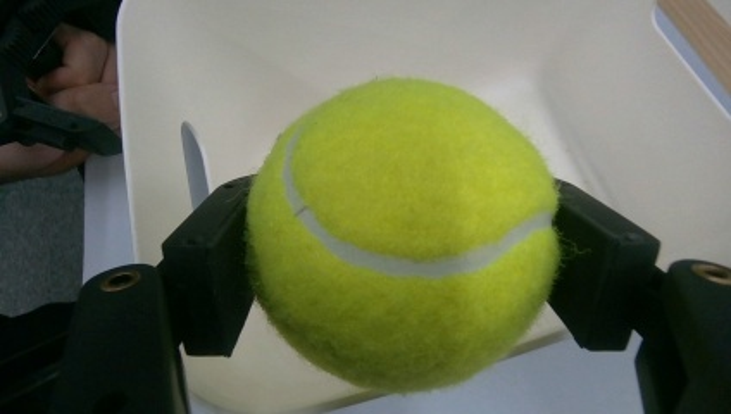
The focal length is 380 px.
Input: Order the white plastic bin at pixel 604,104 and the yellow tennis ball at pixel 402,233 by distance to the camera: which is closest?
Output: The yellow tennis ball
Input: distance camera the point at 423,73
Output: 26.2 centimetres
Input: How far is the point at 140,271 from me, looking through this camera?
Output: 7.0 centimetres
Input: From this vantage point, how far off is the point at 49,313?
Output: 39.1 centimetres
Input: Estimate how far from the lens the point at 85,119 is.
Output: 16.8 centimetres
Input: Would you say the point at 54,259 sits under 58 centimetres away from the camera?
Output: No
